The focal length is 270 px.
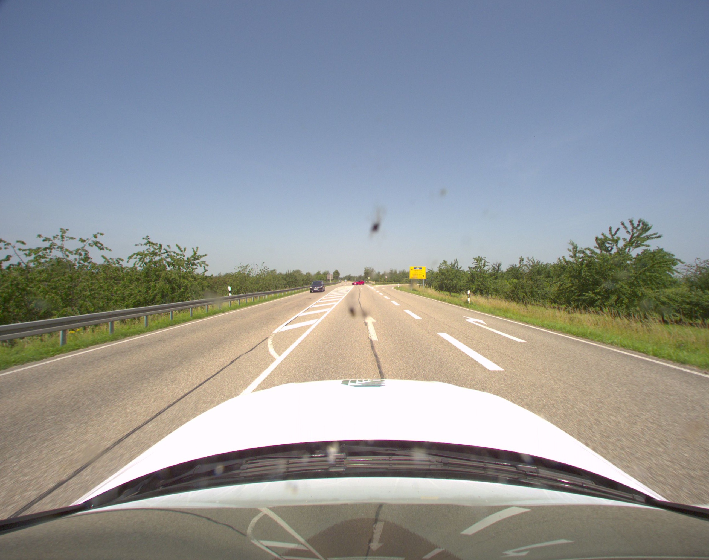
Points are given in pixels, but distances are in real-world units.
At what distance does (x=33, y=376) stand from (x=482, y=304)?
19.4 m

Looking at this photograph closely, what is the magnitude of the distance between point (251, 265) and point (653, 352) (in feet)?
133

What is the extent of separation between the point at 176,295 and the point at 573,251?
1284 inches

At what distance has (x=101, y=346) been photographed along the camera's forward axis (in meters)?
6.94

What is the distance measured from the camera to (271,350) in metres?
6.10

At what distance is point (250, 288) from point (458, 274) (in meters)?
33.6

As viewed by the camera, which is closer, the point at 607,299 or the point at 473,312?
the point at 473,312

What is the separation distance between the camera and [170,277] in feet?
65.7

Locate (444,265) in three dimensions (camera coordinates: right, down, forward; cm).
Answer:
(1525, -225, 4737)

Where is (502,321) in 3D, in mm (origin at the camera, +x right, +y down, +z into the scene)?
(5642, 1693, 10502)

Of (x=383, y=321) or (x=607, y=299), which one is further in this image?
(x=607, y=299)

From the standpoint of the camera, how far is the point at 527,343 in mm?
6624

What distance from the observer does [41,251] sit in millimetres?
13269

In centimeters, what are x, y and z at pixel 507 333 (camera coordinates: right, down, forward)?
(442, 162, 792)

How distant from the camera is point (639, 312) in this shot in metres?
18.4

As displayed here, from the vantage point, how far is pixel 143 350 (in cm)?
632

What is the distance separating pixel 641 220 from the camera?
19.2 meters

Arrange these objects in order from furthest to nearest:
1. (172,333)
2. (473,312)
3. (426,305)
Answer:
(426,305), (473,312), (172,333)

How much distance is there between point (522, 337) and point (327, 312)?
849 centimetres

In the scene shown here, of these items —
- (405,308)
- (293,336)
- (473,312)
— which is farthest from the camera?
(405,308)

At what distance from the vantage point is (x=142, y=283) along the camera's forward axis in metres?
21.5

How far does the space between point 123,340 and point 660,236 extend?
30955mm

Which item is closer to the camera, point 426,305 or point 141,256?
point 426,305
